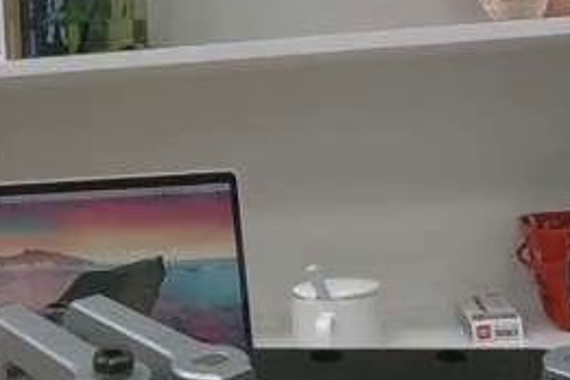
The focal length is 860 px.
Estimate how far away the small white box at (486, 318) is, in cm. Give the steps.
Actual size: about 6.8 cm
Edge pixels: (459, 318), (520, 318)
Size in pixels = 520 - 459 = 61 px
Depth = focal length * actual size / size in pixels = 860 * 6.8 / 61 = 95.9 cm
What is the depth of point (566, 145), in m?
1.120
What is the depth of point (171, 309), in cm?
84.9
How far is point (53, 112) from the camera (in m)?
1.191
